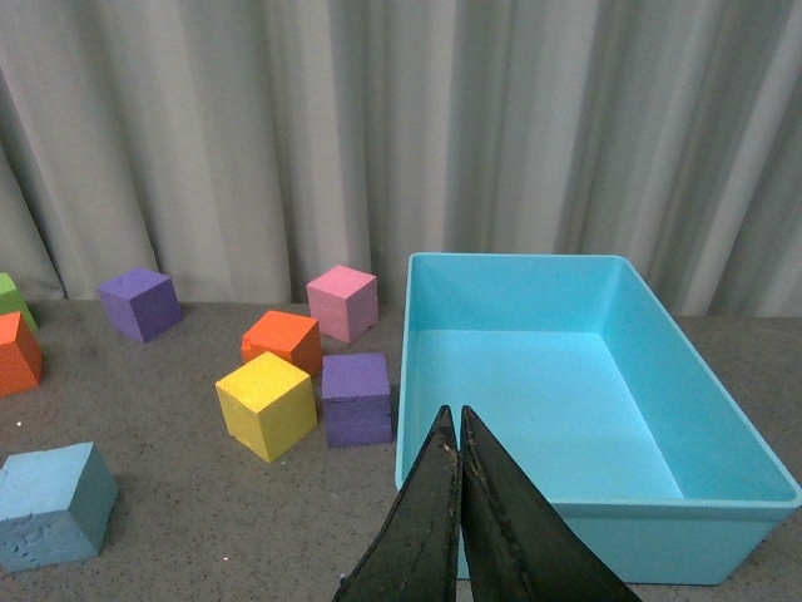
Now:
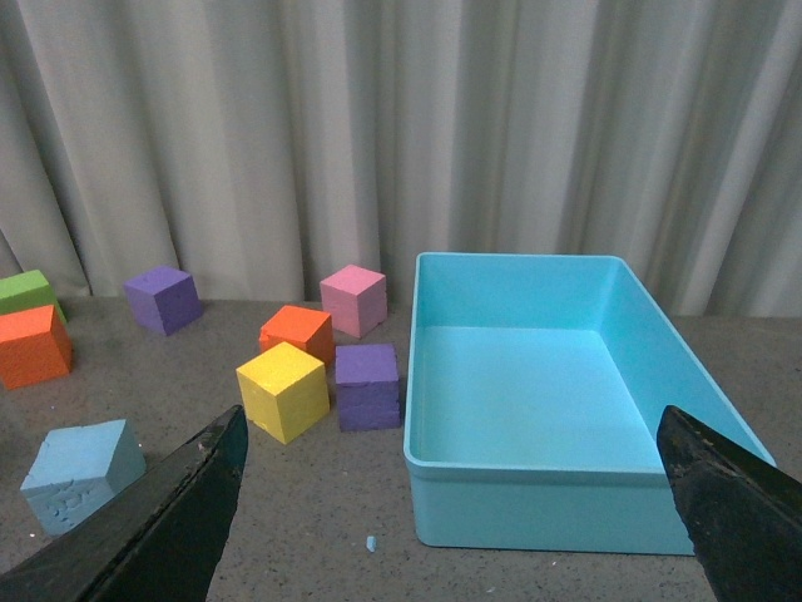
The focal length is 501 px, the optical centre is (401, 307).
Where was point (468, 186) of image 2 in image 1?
[462, 181]
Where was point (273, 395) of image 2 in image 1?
[255, 412]
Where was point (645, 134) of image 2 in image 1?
[650, 126]
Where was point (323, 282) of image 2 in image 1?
[310, 285]
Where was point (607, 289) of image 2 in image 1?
[609, 290]
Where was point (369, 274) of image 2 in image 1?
[358, 275]
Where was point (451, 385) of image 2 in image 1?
[446, 395]
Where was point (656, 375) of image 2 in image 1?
[664, 385]
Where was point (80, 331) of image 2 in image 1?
[52, 338]
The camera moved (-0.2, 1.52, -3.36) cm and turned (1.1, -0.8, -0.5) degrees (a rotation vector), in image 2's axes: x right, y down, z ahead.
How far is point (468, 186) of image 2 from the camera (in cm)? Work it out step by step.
In image 1: (462, 181)
Lens distortion: small
Without the rotation = (462, 181) rotated by (-1.1, 0.8, 0.5) degrees = (470, 192)
Disparity in y = 192 - 186 = 6 px, too small to triangulate
Estimated depth ≈ 64.6 cm
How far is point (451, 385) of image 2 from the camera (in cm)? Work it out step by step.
In image 1: (446, 395)
Lens distortion: small
Without the rotation = (446, 395) rotated by (-1.1, 0.8, 0.5) degrees = (452, 405)
Disparity in y = 405 - 385 = 20 px
Pixels from centre = 405 - 307 = 98 px
Depth = (focal length × move down - pixels from centre × move ahead) / disparity = (501 × 1.52 - 98 × (-3.36)) / 20 = (761.52 - (-329.28)) / 20 = 1090.8 / 20 = 54.5 cm
